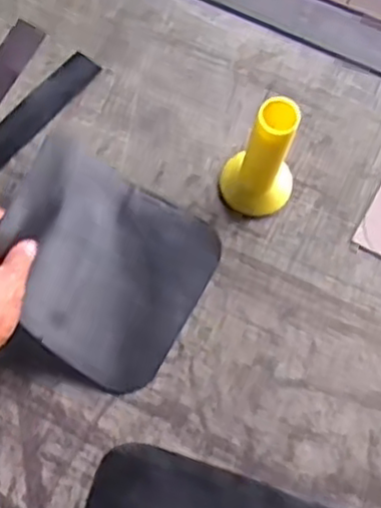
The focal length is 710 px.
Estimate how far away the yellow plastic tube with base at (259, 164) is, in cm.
56.2
